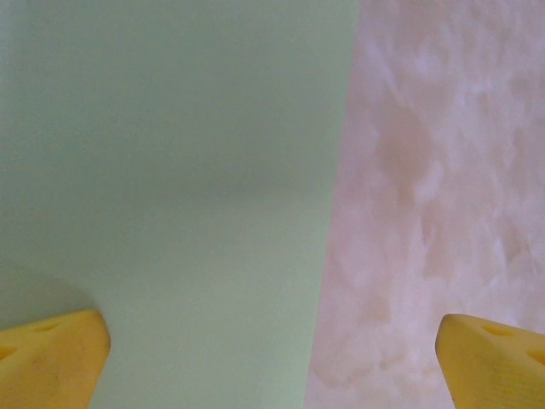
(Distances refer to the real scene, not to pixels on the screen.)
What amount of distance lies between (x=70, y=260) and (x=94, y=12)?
0.212 feet

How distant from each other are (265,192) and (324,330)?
0.213 ft

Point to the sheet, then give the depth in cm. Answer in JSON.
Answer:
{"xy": [170, 187], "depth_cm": 10.0}

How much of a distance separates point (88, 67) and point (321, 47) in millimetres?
79

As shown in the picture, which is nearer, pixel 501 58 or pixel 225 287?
pixel 225 287

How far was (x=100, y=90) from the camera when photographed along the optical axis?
8.7 cm

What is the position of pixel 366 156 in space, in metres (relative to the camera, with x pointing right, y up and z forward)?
(0.042, 0.021, 0.140)

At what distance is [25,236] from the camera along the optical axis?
8.2 cm

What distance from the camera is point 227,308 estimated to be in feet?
0.374

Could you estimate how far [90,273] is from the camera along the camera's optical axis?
9.1cm

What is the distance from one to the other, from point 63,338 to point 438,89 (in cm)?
17.8

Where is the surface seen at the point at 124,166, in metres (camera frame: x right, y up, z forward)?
(-0.039, 0.011, 0.092)

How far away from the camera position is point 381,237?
150 mm

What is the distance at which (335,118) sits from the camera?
0.424 feet

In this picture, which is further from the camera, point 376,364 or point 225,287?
point 376,364

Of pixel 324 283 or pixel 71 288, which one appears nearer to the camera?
pixel 71 288

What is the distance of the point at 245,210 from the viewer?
0.113m

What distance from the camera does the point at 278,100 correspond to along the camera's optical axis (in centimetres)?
11.6
